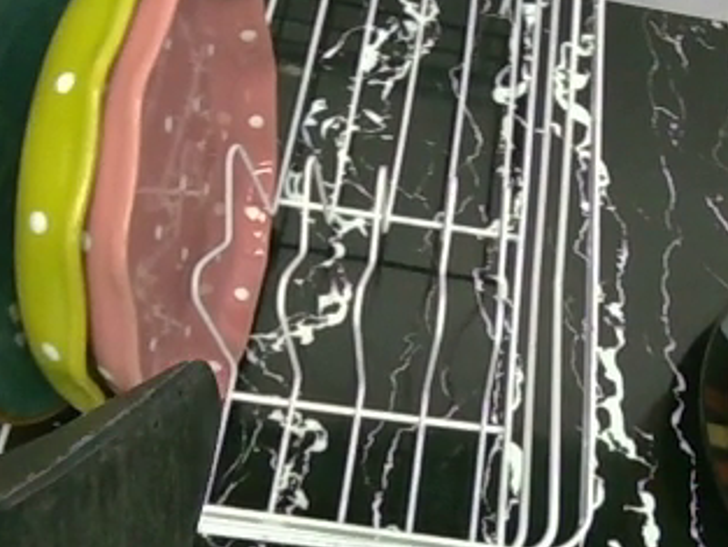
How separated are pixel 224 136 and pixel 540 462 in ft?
0.71

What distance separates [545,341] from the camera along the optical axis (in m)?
0.48

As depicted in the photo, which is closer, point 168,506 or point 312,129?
point 168,506

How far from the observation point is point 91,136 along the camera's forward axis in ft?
0.97

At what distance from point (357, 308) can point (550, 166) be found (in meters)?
0.15

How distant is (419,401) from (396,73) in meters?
0.21

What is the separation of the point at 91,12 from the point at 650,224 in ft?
1.11

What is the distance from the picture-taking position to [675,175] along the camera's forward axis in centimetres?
54.2

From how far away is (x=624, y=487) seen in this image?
0.44 m

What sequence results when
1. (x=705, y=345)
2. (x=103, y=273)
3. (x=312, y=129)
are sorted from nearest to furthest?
(x=103, y=273)
(x=705, y=345)
(x=312, y=129)

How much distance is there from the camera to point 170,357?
0.36 meters

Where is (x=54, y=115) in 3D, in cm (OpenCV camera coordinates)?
(-9.5, -4.9, 29.9)

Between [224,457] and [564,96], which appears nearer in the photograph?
[224,457]

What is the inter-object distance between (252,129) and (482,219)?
143 mm

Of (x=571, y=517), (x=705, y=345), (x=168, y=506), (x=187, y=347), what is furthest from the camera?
(x=705, y=345)

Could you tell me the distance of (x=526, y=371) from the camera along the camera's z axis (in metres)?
0.47

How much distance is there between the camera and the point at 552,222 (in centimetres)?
51.8

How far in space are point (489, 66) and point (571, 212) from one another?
0.12 metres

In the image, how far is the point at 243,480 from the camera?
0.43 m

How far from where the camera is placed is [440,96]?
55.7 centimetres

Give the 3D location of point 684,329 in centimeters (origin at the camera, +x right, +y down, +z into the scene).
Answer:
(18.0, 3.1, 48.9)

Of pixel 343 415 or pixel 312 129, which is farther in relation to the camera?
pixel 312 129

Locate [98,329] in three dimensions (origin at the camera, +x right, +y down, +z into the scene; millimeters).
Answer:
(-86, 18, 314)
